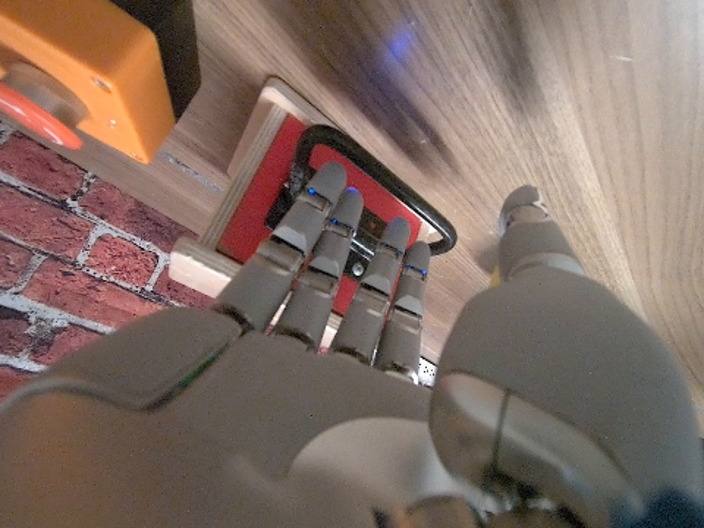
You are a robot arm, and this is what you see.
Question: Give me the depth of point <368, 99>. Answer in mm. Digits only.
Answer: 182

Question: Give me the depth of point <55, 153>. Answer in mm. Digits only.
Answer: 528

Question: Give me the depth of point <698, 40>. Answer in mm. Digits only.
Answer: 98

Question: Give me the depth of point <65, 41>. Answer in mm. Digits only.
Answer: 151

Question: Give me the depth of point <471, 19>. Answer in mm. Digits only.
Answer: 126

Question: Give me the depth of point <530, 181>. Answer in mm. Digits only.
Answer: 181

